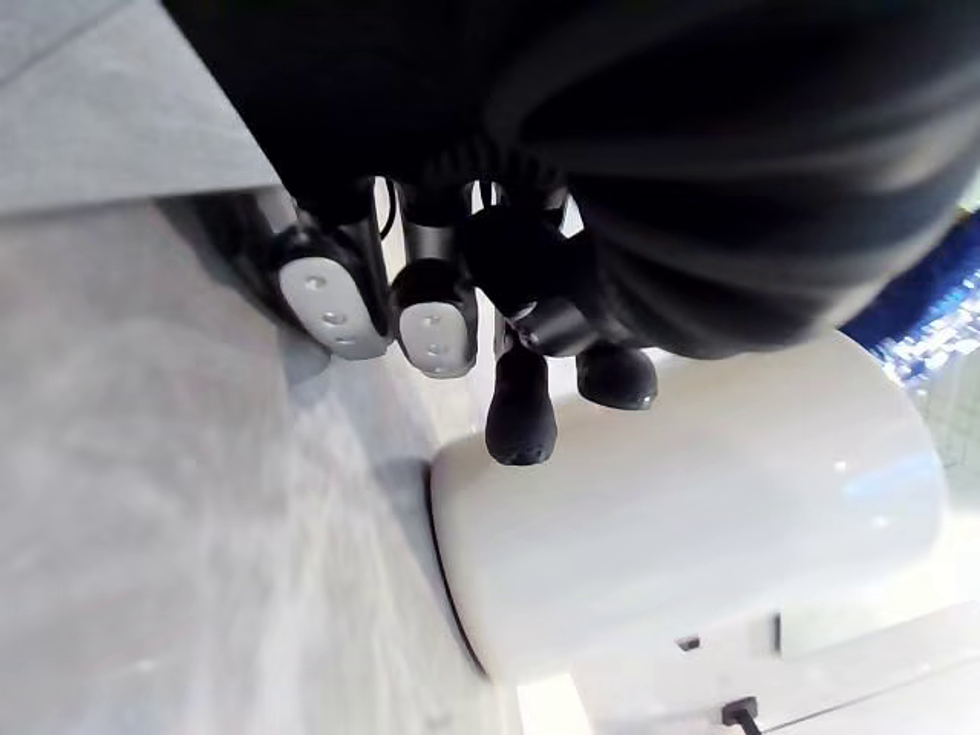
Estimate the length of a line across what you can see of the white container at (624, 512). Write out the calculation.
Actual span ≈ 13.5 cm
Edges: (444, 564), (926, 427)
Apparent span = √((926 - 444)² + (564 - 427)²) = 501 px
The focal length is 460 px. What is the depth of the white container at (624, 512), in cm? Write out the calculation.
Depth = focal length · actual span / apparent span = 460 · 13.5 / 501 = 12.4 cm
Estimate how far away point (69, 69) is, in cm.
6.4
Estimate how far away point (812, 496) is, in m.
0.12
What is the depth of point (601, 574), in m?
0.13
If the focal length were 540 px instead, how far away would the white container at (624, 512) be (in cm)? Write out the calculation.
Depth = focal length · actual span / apparent span = 540 · 13.5 / 501 = 14.6 cm
